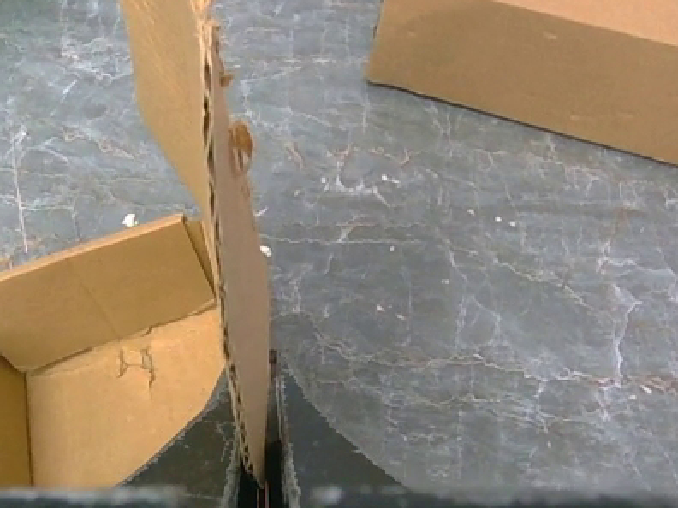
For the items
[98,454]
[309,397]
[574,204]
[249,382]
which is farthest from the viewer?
[574,204]

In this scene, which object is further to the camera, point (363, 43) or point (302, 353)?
point (363, 43)

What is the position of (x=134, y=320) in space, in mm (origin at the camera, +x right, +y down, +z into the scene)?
(-91, 30, 289)

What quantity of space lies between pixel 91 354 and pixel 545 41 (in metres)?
0.259

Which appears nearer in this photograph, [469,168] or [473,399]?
[473,399]

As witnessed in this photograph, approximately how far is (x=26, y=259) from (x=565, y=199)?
0.275 metres

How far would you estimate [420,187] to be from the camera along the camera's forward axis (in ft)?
1.157

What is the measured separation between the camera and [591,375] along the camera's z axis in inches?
11.95

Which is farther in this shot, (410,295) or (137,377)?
(410,295)

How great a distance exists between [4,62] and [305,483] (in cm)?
40.4

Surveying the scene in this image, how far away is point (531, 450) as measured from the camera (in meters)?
0.286

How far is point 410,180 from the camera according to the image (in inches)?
13.96

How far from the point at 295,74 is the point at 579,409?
0.234m

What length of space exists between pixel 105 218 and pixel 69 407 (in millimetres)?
106

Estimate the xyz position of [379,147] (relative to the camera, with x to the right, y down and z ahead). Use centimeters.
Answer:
(2.1, -5.6, 36.5)

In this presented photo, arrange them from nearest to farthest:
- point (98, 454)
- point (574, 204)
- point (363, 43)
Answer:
point (98, 454), point (574, 204), point (363, 43)

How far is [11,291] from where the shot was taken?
25.2cm

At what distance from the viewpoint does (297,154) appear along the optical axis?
36.2 centimetres

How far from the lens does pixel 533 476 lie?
28.0cm

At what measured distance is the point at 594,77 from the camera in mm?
340

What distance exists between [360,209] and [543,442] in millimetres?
139

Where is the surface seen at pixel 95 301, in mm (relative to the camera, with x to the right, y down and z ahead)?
(-102, 20, 272)

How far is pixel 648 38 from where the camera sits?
318 millimetres
